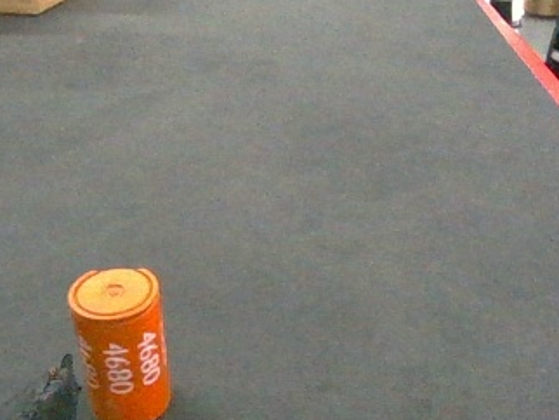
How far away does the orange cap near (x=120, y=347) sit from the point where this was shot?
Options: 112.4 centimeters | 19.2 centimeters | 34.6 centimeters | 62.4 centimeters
34.6 centimeters
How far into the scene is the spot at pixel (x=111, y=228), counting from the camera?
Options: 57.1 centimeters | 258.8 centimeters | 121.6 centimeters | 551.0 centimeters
57.1 centimeters
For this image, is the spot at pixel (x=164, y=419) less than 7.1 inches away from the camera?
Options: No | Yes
No
